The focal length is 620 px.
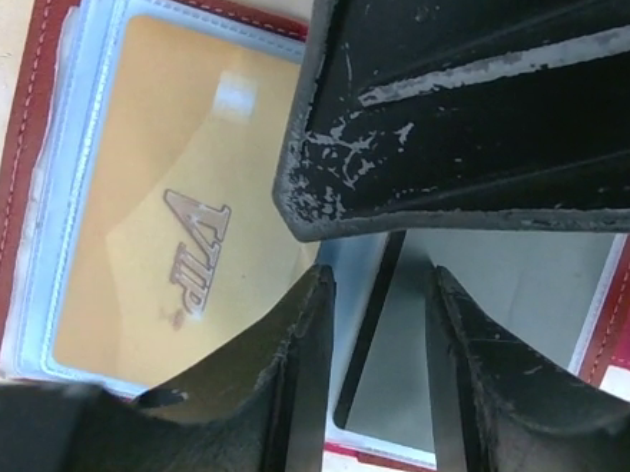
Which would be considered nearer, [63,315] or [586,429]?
[586,429]

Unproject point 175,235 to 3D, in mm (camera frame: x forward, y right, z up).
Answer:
(155, -33, 0)

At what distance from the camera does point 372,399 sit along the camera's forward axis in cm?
15.9

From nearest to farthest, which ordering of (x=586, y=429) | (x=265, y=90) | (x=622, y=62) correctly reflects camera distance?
(x=586, y=429)
(x=622, y=62)
(x=265, y=90)

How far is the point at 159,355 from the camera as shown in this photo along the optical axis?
162 mm

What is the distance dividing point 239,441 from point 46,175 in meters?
0.119

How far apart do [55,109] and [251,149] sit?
0.152 ft

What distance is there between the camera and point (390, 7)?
0.084 metres

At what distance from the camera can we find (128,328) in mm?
161

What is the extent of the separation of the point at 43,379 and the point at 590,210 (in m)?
0.143

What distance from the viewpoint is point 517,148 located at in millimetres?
82

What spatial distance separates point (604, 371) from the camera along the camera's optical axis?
0.521 feet

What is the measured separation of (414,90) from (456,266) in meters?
0.071

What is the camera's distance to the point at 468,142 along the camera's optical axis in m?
0.086

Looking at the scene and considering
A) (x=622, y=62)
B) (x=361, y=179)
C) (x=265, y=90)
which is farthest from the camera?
(x=265, y=90)

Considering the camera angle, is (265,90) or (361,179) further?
(265,90)

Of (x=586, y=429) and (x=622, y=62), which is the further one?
(x=622, y=62)

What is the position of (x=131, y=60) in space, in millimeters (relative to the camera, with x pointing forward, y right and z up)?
(146, -42, 41)

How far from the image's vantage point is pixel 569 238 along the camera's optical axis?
147 millimetres

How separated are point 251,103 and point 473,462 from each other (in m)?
0.102

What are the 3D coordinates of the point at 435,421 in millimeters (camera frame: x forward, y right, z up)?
(116, 23, -35)

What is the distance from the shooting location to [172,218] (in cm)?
15.4

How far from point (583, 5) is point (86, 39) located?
0.115 m
